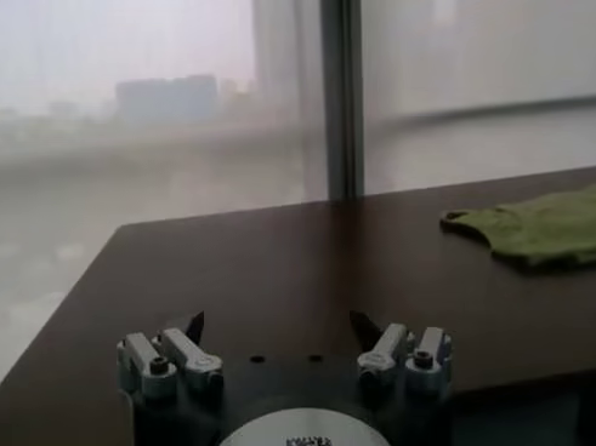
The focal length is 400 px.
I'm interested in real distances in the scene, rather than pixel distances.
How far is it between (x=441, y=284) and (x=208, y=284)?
0.937 ft

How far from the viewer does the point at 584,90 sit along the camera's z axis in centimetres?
115.4

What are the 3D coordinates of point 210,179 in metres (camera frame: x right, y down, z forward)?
(-0.215, -0.105, 0.962)

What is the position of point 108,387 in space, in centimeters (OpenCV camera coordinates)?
(-16.4, 14.2, 33.0)

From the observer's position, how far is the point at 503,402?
0.310 meters

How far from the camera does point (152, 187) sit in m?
0.928

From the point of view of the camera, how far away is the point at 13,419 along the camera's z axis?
296mm

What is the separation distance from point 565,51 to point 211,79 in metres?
0.931

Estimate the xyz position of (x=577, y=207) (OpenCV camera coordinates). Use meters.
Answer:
(0.421, -0.023, 0.638)

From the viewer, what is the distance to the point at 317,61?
948mm

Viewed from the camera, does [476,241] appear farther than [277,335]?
Yes

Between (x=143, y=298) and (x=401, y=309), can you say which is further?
(x=143, y=298)

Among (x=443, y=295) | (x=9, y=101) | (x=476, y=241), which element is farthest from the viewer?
(x=9, y=101)

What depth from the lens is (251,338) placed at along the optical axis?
392mm

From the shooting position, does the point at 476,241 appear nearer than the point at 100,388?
No

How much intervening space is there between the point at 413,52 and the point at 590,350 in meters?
0.851

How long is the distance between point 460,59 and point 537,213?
23.43 inches

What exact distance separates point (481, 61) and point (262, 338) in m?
0.995

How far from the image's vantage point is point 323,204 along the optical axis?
84.0cm

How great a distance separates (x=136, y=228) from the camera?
77.1 centimetres

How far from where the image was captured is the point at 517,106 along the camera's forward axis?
3.691 feet

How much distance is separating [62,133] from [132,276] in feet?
1.621

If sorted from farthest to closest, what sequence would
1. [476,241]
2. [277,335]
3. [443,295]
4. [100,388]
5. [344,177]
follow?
[344,177] → [476,241] → [443,295] → [277,335] → [100,388]
